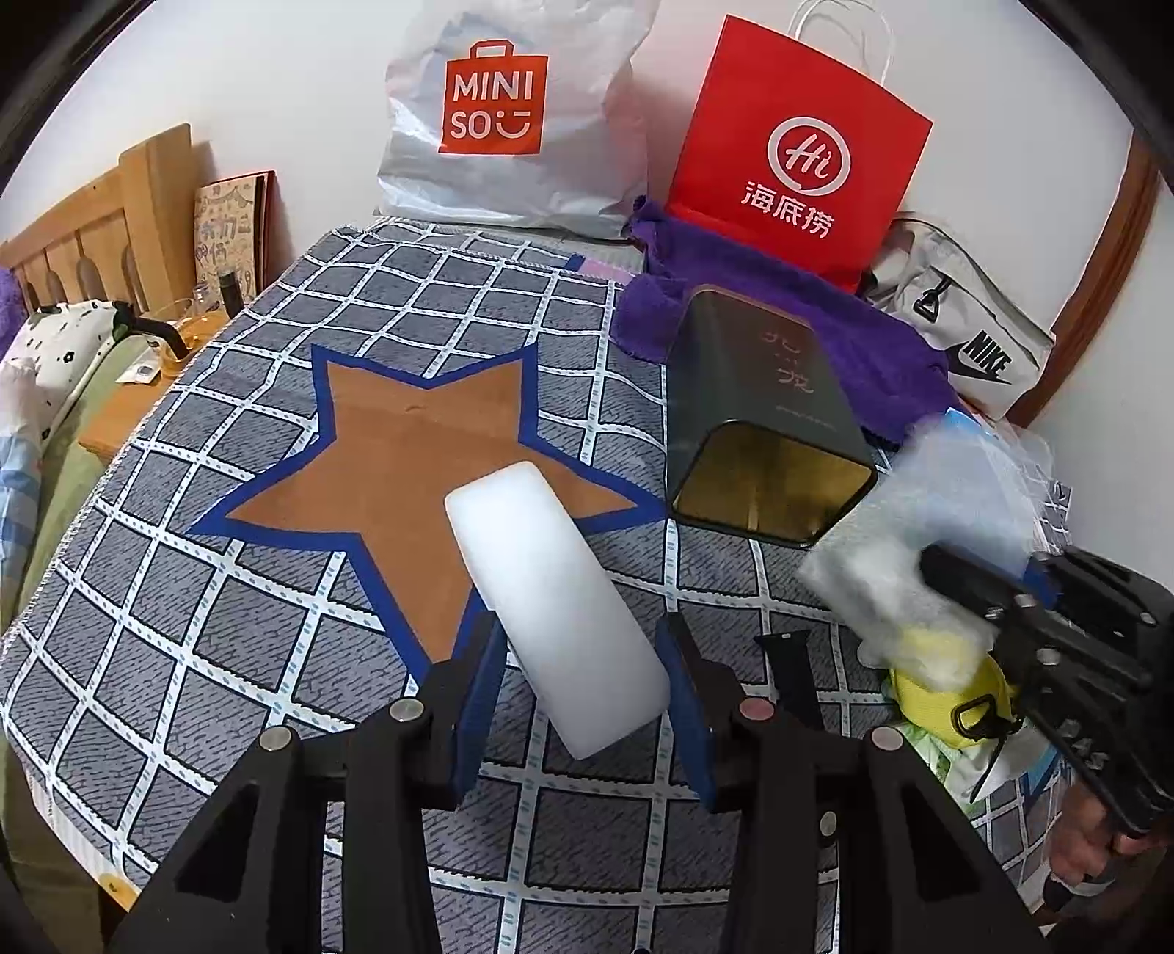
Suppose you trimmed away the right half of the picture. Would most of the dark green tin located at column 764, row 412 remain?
no

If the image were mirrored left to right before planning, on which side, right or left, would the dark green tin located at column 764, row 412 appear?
left

